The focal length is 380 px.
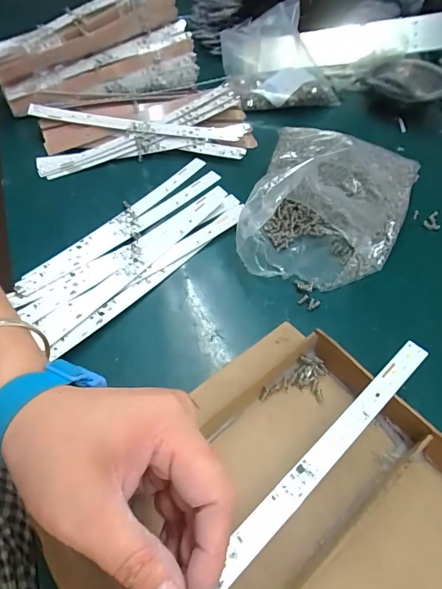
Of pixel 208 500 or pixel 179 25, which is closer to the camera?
pixel 208 500

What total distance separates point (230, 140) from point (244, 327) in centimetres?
30.1

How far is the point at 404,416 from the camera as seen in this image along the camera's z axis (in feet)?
0.96

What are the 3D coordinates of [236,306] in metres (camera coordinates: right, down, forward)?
(0.016, 0.012, 0.385)

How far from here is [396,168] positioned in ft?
1.60

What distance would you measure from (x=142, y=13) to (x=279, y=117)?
26.9 centimetres

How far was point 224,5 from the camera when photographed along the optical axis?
0.81 m

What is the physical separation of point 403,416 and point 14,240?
405 mm

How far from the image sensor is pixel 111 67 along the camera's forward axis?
0.60 meters

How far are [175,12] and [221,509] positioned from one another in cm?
77.9

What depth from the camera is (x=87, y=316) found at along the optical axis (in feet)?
1.15

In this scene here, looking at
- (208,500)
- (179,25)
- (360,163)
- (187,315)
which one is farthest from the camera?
(179,25)

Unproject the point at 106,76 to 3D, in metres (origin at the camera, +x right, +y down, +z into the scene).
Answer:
(-0.181, -0.344, 0.603)

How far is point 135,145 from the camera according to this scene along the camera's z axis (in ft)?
1.75

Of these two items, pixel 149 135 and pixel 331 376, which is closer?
pixel 331 376

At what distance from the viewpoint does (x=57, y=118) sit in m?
0.53

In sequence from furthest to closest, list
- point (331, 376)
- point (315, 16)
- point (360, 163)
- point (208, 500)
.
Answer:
1. point (315, 16)
2. point (360, 163)
3. point (331, 376)
4. point (208, 500)

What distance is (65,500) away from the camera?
0.493 feet

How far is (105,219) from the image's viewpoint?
0.44 meters

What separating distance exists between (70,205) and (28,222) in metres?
0.05

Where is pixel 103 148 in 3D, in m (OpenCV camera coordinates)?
(-0.163, -0.202, 0.528)

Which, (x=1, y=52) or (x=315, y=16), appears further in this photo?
(x=315, y=16)

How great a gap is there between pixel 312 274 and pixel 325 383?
12.4cm
